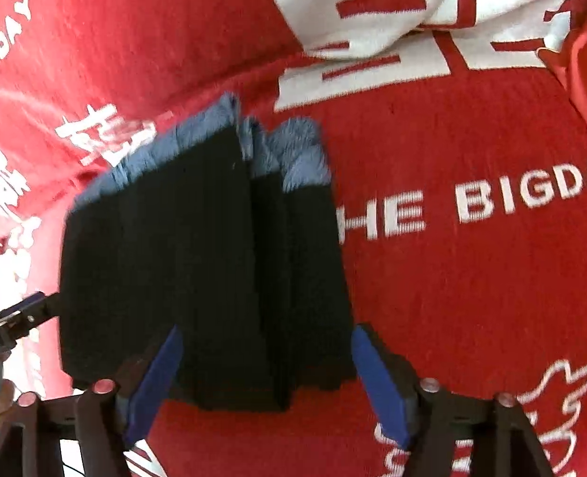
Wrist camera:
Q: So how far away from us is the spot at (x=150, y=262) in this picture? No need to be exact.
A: 17 centimetres
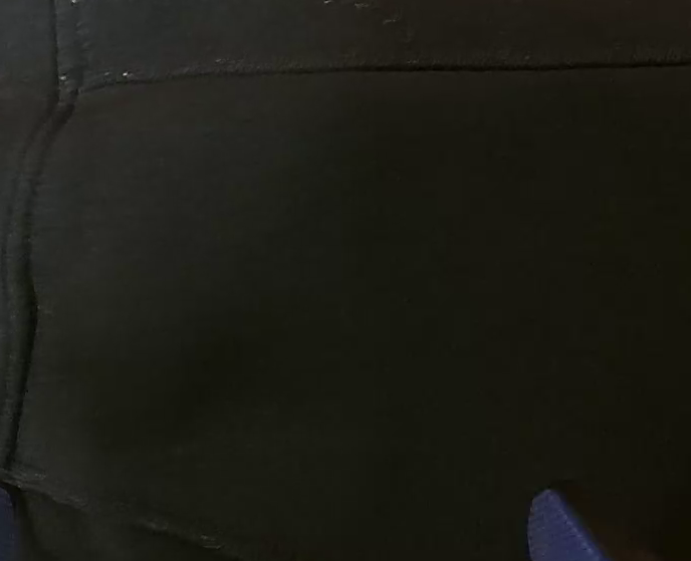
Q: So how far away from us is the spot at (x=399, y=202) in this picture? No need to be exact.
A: 16 centimetres
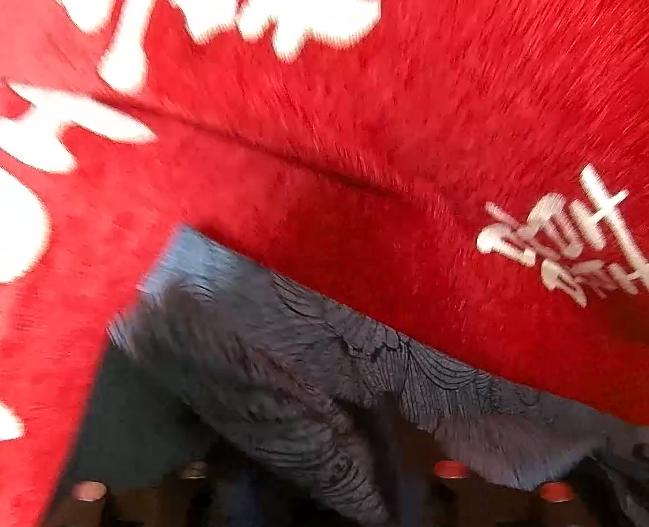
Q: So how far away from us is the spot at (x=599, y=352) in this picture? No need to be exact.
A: 27 centimetres
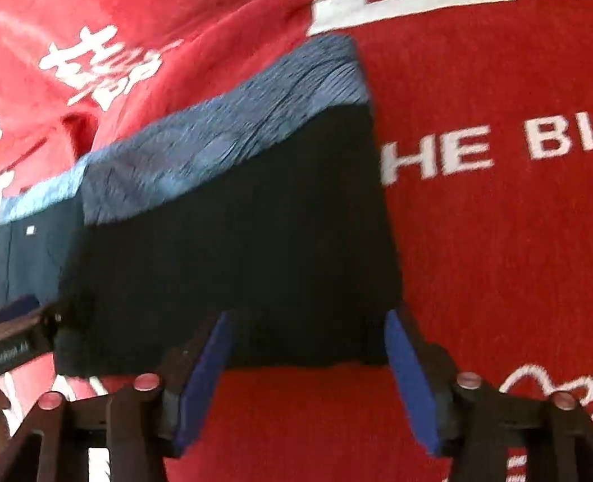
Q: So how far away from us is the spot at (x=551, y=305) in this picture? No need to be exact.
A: 13 centimetres
